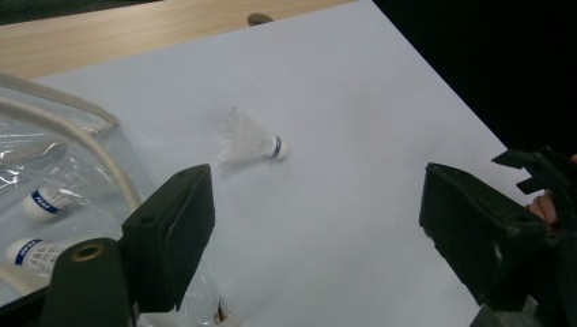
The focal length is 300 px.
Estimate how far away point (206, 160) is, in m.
0.335
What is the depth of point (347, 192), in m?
0.378
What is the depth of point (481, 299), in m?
0.070
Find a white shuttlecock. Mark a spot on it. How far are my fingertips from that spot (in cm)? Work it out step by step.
Where the fingertips would meet: pixel (314, 183), depth ≈ 11.4 cm
White shuttlecock: pixel (33, 254), depth ≈ 22.5 cm
Ahead = object depth - fingertip depth = 22.5 - 11.4 = 11.1 cm
Right of the fingertips ≈ -20.6 cm
Down from the fingertips ≈ 6.2 cm
Straight-line distance = √(ahead² + right² + down²) = √(11.1² + (-20.6)² + 6.2²) = 24.2 cm
